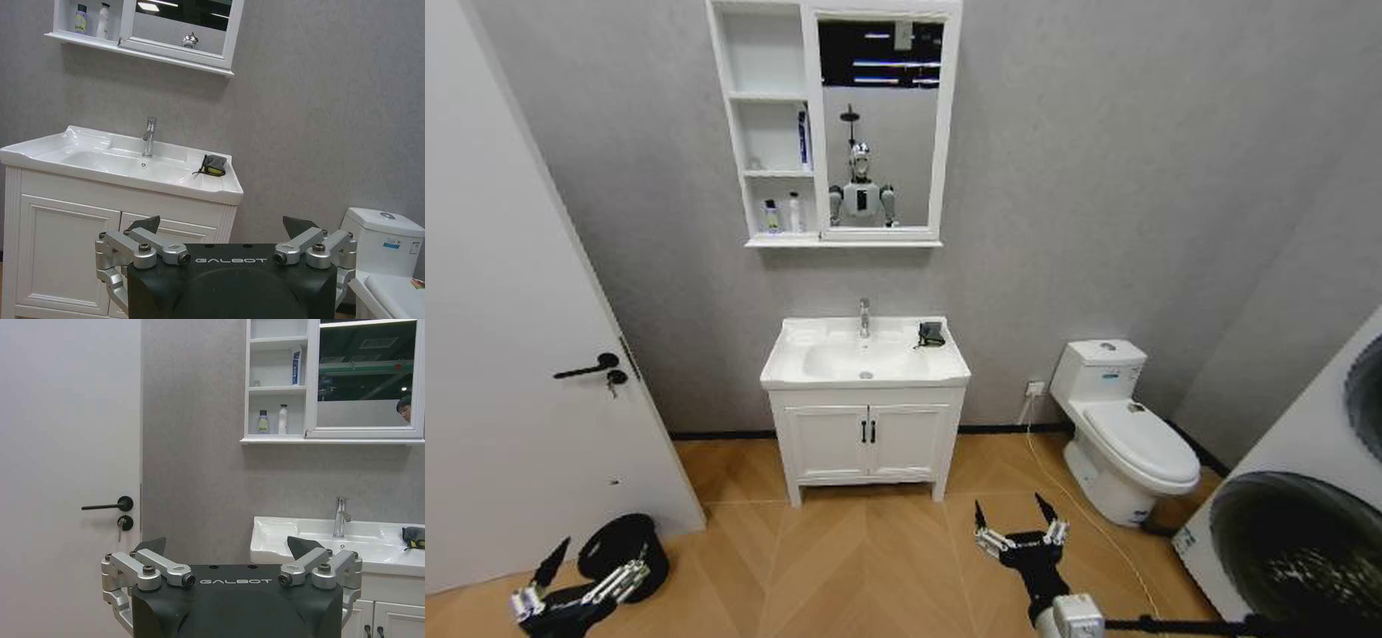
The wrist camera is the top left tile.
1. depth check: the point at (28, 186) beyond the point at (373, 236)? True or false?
False.
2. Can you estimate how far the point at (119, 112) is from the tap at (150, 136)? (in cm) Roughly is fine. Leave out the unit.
21
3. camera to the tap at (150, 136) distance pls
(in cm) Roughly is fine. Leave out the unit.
119
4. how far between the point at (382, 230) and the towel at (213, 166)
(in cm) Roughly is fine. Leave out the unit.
86
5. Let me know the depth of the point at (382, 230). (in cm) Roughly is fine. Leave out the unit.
121
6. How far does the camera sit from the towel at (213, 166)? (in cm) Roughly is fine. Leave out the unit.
115
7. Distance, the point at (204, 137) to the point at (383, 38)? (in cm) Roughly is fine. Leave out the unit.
97
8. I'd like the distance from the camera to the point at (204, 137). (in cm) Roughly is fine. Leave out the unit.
128
